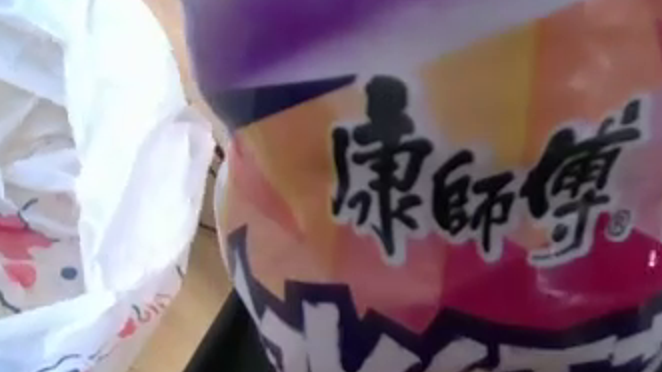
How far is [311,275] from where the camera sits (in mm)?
62

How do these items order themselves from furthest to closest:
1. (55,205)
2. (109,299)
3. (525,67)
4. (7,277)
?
(55,205) > (7,277) > (109,299) > (525,67)

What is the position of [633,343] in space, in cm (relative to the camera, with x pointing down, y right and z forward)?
(1.6, 3.0, 6.2)

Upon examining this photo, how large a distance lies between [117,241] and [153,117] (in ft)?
0.222

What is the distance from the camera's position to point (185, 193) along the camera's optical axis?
0.353 metres

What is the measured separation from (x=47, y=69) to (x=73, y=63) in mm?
30

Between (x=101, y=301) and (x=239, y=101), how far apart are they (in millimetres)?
254

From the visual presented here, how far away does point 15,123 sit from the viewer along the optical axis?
1.400 feet

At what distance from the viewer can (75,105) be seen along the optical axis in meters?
0.392

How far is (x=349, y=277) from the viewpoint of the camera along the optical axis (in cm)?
6.1

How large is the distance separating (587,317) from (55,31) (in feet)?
1.248

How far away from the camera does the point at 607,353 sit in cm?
6.2

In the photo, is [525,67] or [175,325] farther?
[175,325]

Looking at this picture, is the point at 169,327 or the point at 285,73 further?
the point at 169,327

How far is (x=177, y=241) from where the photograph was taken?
33.7cm

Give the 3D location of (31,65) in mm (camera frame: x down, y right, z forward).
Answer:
(-69, -174, 411)

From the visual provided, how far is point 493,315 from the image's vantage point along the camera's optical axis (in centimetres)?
5.9

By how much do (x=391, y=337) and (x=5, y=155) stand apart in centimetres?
40.6

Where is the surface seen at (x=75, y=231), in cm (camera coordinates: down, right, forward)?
(2.8, -14.8, 39.6)

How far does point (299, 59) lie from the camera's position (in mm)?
54

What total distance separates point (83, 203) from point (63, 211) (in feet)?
0.101

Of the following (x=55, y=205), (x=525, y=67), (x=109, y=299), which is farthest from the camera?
(x=55, y=205)

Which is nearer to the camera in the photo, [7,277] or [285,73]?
[285,73]
